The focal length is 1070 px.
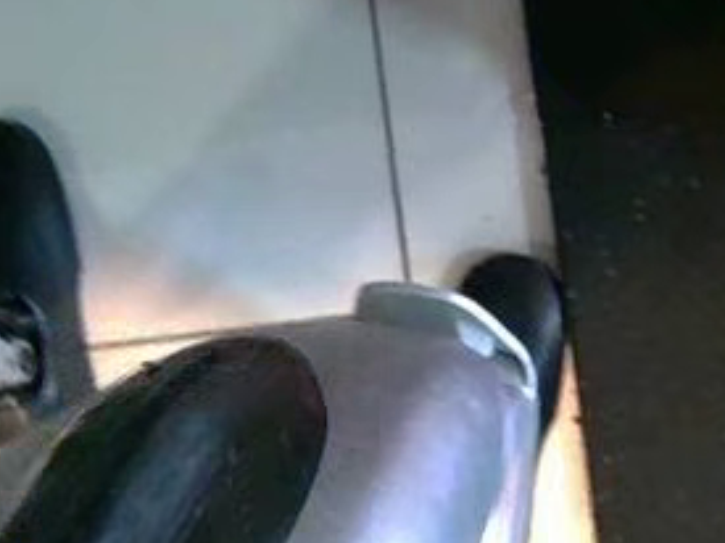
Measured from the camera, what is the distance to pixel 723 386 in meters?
0.577

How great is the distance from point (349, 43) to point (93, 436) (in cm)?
56.3

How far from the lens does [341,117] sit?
624 millimetres

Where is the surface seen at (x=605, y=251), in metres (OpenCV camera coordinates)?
(0.137, -0.011, 0.592)

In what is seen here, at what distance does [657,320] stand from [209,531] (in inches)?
21.15

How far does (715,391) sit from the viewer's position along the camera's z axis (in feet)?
1.898

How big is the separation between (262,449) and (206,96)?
22.17 inches

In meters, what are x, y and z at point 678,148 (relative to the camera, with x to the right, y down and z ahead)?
(0.178, -0.069, 0.582)

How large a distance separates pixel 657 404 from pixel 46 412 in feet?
1.119

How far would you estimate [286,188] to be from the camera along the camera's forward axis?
2.060ft

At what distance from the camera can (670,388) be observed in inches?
22.98

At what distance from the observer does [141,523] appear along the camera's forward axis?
71 millimetres

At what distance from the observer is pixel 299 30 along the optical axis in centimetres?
62.8

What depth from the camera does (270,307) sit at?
62.9cm

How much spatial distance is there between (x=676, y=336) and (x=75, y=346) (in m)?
0.343

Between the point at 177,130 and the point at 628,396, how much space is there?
29.9 cm

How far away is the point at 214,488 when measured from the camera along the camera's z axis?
0.257 ft

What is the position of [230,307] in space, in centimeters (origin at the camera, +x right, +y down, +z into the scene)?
(-7.3, 2.0, 63.3)
